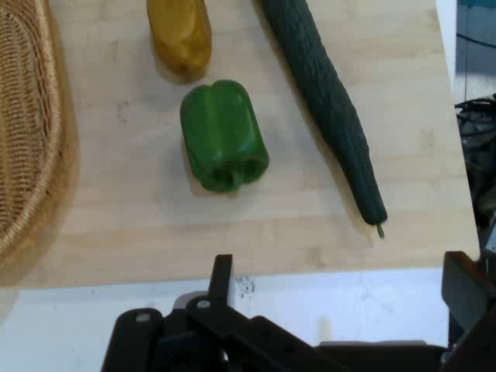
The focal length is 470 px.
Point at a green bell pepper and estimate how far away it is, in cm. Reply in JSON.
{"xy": [223, 137], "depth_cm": 36.1}
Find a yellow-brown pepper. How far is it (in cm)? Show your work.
Pixel: (180, 35)
Edges: (153, 41), (211, 41)
Span in the image = 211 - 153 = 58 px
Actual span ≈ 5.1 cm
Distance from the camera = focal length × actual span / span in the image = 470 × 5.1 / 58 = 41.3 cm
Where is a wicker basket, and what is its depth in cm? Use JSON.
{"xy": [27, 132], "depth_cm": 43.1}
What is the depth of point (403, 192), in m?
0.403
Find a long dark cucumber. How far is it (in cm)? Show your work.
Pixel: (328, 99)
Edges: (313, 121), (352, 104)
Span in the image = √((352 - 313)² + (121 - 104)²) = 43 px
Actual span ≈ 3.5 cm
Distance from the camera = focal length × actual span / span in the image = 470 × 3.5 / 43 = 38.3 cm
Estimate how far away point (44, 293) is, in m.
0.442
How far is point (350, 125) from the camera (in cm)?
38.5
